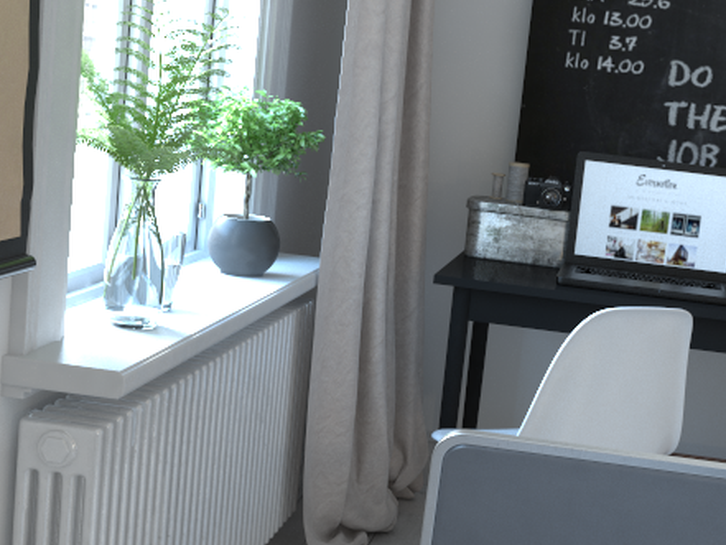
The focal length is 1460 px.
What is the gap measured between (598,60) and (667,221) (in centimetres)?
57

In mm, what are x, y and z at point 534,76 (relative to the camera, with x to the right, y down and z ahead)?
(481, -550, 4087)

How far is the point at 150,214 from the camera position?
2523 millimetres

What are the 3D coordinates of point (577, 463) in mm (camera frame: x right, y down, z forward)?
(270, 241, 1819)

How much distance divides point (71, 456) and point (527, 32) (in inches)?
90.0

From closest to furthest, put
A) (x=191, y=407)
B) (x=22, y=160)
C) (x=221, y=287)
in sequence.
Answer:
1. (x=22, y=160)
2. (x=191, y=407)
3. (x=221, y=287)

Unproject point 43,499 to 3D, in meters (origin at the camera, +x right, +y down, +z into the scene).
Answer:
(-0.48, 0.35, 2.29)

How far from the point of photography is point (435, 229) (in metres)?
4.26

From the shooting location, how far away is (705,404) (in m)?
4.16

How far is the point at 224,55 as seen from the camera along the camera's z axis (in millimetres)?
3396

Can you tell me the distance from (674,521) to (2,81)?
3.51 ft

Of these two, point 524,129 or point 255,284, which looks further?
point 524,129

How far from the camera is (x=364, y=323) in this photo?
3619 mm

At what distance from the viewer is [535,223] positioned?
12.6 feet

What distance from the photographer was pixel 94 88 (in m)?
2.52

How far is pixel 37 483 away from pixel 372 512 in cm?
157

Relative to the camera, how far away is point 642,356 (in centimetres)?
292

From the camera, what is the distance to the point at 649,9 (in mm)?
4003

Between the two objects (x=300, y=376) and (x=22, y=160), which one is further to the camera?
(x=300, y=376)

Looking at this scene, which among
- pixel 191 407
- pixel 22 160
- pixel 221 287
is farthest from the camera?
pixel 221 287

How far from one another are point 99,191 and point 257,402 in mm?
613

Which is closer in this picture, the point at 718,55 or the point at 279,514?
the point at 279,514

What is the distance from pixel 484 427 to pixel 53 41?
2357 millimetres
